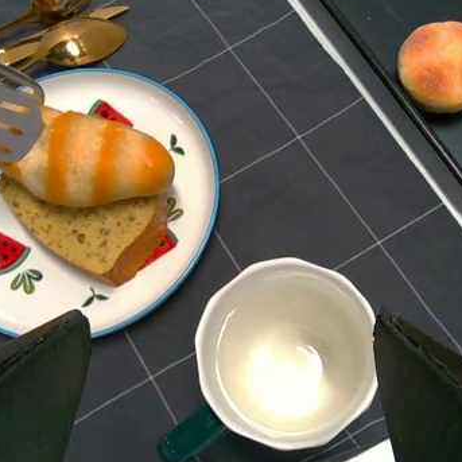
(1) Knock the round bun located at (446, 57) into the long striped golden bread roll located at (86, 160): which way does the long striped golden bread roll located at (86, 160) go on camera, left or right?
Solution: left
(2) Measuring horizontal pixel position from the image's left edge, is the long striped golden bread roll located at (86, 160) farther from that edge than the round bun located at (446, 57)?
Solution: no
